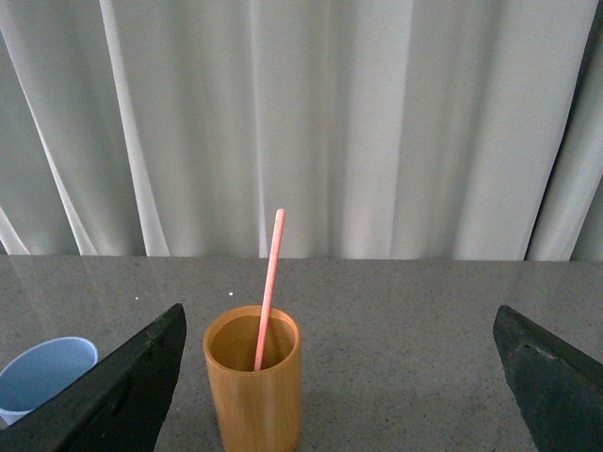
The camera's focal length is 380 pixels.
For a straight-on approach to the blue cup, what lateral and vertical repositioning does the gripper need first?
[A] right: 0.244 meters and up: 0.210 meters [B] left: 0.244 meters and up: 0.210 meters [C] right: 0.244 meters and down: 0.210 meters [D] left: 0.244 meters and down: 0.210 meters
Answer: D
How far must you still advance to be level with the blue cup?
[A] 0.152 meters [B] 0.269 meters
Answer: A
